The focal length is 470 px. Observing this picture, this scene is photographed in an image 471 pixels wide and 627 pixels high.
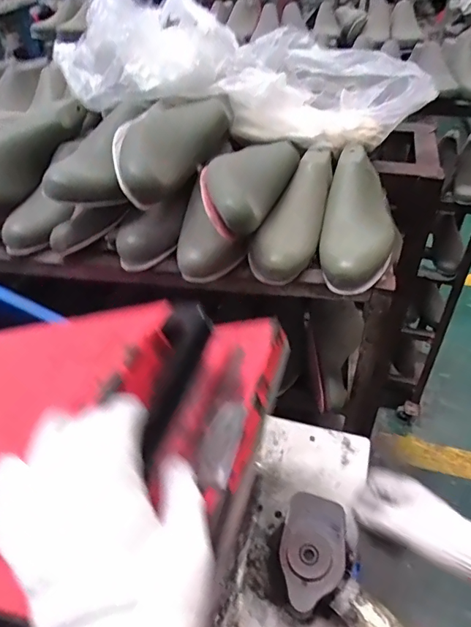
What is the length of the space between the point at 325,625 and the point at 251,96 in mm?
638

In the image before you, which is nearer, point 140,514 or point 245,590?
point 140,514

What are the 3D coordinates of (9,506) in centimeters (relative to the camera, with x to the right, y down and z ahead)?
(-12.9, 11.0, 26.5)

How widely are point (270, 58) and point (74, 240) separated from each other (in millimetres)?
422

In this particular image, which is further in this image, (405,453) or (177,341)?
(405,453)

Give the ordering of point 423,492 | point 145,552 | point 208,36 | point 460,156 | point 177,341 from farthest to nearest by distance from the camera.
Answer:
1. point 460,156
2. point 208,36
3. point 423,492
4. point 177,341
5. point 145,552

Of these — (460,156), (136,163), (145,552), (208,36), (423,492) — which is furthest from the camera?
(460,156)

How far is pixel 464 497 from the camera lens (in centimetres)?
148.8

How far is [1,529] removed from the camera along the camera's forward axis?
25.9 centimetres

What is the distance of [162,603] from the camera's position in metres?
0.243

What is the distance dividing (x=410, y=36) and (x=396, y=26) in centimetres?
5.0

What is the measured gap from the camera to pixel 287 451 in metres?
0.631

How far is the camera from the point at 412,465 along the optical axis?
61.04 inches

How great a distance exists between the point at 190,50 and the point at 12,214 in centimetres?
34.8

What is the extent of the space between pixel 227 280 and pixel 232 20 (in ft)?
4.024

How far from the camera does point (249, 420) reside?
1.273 ft

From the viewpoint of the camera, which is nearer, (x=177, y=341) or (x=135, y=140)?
(x=177, y=341)

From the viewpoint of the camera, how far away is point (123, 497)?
9.95 inches

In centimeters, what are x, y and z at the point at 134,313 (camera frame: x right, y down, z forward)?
(-8.6, 0.0, 39.5)

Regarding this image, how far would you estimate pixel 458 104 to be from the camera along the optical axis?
1.013 metres

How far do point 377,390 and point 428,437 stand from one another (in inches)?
10.33

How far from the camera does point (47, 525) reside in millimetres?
252

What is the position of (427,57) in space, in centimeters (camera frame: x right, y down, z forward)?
(46.2, -61.6, 111.8)
